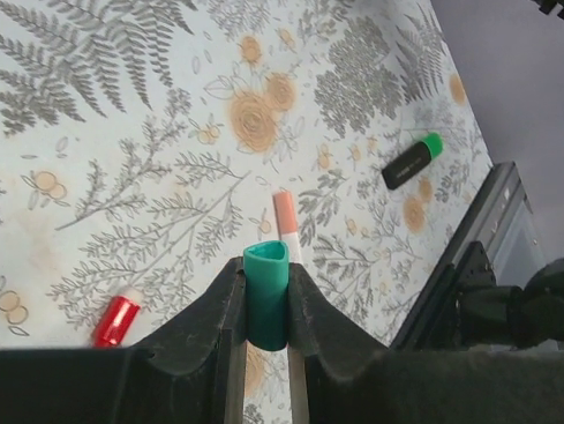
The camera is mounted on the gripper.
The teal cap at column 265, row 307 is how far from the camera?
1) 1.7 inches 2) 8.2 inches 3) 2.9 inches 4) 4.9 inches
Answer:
4
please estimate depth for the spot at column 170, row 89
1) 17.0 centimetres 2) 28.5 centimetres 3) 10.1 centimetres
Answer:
2
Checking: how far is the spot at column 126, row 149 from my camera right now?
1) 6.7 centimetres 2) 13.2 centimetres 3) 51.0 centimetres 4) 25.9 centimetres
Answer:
4
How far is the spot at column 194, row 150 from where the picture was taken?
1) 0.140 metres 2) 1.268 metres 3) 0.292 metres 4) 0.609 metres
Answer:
3
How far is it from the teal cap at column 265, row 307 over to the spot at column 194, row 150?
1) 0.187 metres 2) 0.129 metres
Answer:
1
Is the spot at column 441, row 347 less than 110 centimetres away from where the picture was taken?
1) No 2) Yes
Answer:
2
